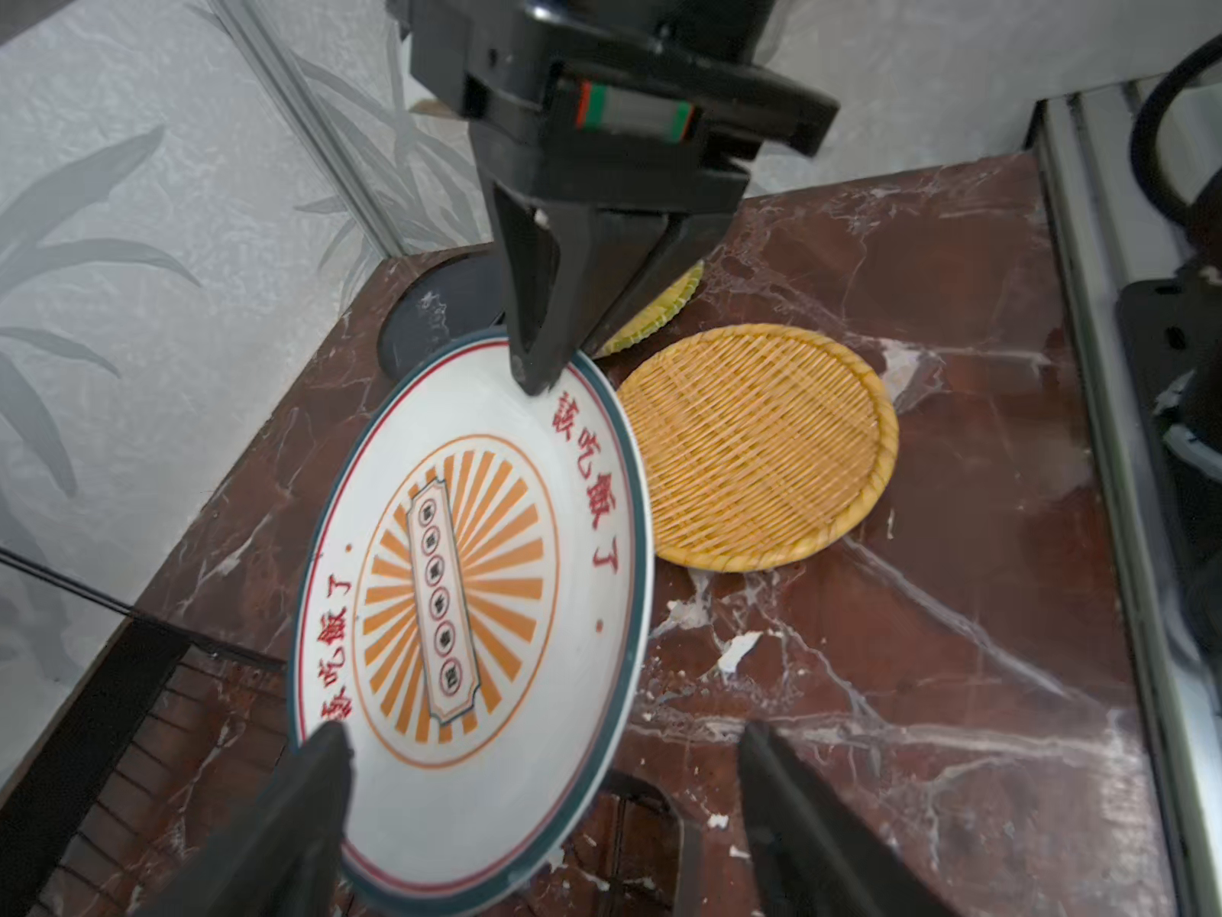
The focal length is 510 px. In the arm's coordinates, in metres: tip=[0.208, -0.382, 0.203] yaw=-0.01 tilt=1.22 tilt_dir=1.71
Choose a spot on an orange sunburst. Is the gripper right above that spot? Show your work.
Orange sunburst: pixel (473, 570)
Going straight down, the gripper lands at: (603, 783)
Gap right in the picture ≈ -0.048 m
Gap up in the picture ≈ 0.069 m
Picture right, in the arm's axes = (cos(yaw), sin(yaw)) = (cos(-0.01), sin(-0.01)) = (1.000, -0.010)
Picture up, in the arm's axes = (-sin(yaw), cos(yaw)) = (0.010, 1.000)
Move = gap right × picture right + gap up × picture up = -0.048 × (1.000, -0.010) + 0.069 × (0.010, 1.000) = (-0.047, 0.069) m
New position = tip + move = (0.208, -0.382) + (-0.047, 0.069) = (0.161, -0.313) m
Length of the move = √((-0.047)² + 0.069²) = 0.083 m
Lined up (within 0.02 m)? 0.083 ≥ 0.02, so no
